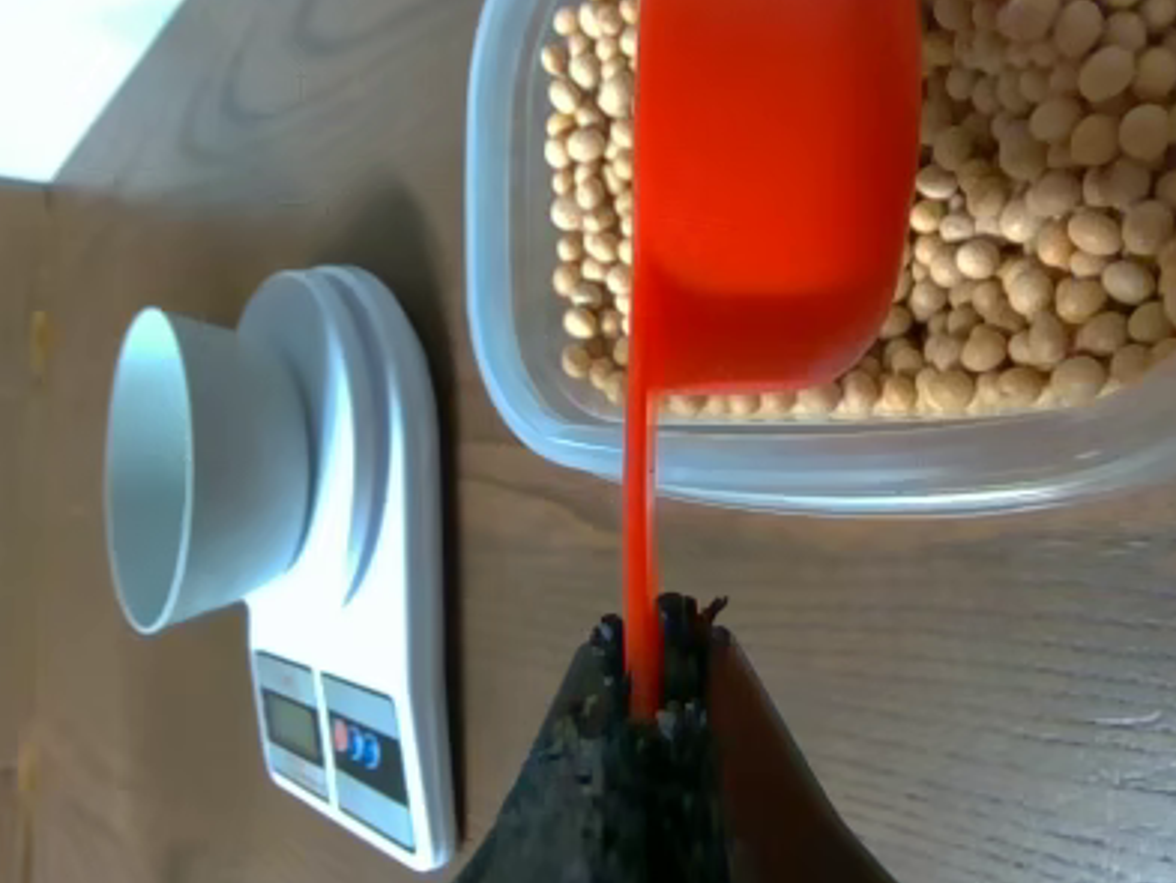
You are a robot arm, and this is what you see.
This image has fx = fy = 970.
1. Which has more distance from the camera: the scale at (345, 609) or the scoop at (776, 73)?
scale
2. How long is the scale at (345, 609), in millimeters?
222
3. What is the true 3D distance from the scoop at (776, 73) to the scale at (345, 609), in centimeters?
31.3
